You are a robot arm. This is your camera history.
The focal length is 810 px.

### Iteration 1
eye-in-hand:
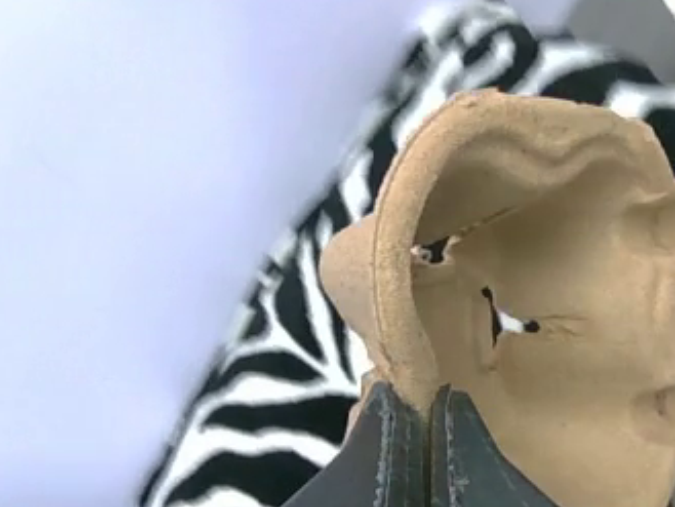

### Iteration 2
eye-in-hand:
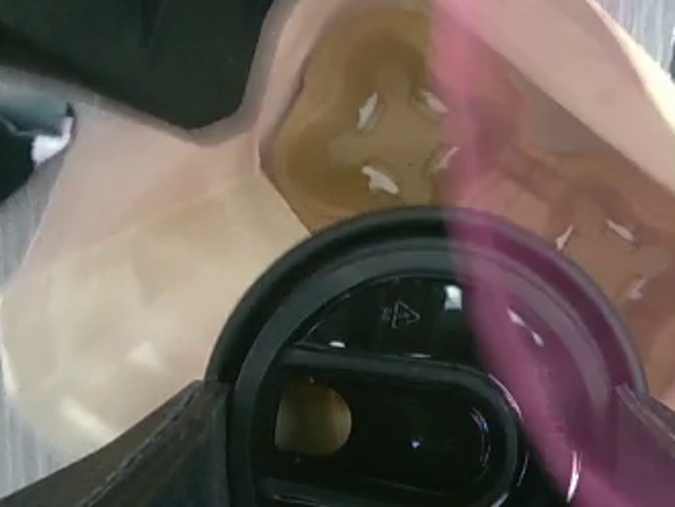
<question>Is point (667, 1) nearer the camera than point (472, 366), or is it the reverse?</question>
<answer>point (472, 366)</answer>
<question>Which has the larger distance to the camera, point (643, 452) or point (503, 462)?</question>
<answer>point (503, 462)</answer>
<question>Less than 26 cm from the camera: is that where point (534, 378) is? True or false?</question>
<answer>true</answer>
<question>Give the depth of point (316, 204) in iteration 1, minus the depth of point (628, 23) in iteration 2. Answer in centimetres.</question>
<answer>36.0 cm</answer>
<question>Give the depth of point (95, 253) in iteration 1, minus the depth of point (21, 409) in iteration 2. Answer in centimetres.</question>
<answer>19.1 cm</answer>
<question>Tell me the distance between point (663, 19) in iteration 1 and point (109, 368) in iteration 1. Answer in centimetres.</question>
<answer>~60.0 cm</answer>
